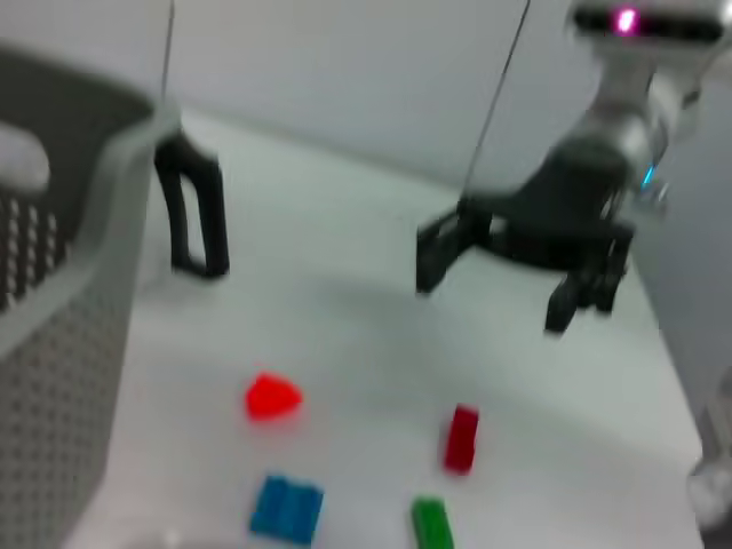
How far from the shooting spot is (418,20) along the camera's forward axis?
0.792 meters

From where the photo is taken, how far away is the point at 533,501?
0.409 m

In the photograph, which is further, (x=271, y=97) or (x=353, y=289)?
(x=271, y=97)

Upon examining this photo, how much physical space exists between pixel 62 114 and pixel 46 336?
117 mm

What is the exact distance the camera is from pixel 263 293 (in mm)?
539

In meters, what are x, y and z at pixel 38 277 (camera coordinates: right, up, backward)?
(-0.154, 0.001, -0.337)

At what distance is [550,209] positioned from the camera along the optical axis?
371 mm

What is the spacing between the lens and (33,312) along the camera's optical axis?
7.67 inches

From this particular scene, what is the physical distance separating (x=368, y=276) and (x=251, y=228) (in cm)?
11.9

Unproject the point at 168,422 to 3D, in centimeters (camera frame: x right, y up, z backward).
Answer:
(-10.7, -8.0, -39.3)

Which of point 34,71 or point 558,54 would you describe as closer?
point 34,71

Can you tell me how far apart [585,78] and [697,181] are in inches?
6.96

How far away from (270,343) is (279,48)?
1.544 ft

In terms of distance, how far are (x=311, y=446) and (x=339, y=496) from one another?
0.039m

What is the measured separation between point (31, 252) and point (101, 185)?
135 mm

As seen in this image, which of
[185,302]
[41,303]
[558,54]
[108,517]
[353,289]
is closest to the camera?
[41,303]

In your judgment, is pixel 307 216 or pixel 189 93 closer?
pixel 307 216

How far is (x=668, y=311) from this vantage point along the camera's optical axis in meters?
0.892

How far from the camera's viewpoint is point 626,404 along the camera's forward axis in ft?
1.721

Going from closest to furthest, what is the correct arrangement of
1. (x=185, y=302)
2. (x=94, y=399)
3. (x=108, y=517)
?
(x=94, y=399), (x=108, y=517), (x=185, y=302)

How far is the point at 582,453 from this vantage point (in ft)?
1.508

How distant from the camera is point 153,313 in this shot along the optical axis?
18.91 inches

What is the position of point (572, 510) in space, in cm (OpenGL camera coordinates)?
(12.4, -13.5, -41.0)
